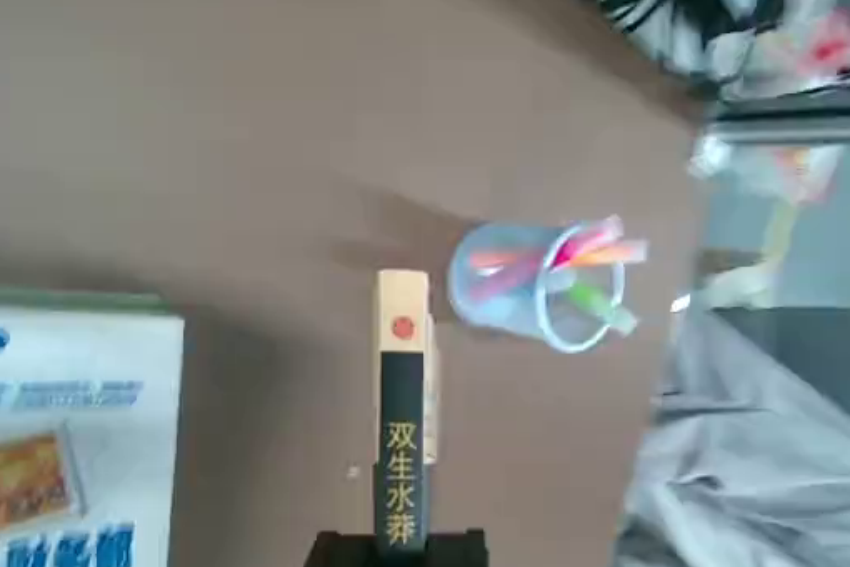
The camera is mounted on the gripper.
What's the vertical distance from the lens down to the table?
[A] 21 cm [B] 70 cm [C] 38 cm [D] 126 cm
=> C
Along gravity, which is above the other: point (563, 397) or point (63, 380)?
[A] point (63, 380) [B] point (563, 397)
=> A
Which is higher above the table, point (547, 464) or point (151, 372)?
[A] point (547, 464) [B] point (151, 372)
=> B
